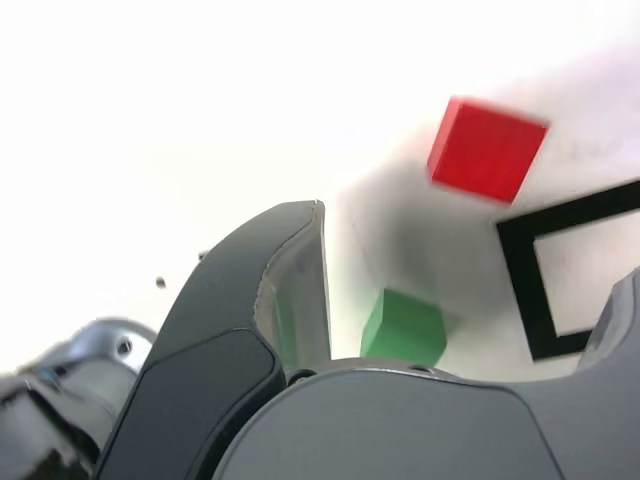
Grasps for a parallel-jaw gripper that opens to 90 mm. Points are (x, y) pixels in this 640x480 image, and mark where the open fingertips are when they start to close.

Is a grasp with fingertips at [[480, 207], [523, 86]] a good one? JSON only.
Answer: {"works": true}

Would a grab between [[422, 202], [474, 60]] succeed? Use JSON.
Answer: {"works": true}

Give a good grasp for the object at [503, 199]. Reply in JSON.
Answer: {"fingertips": [[461, 212], [502, 67]]}

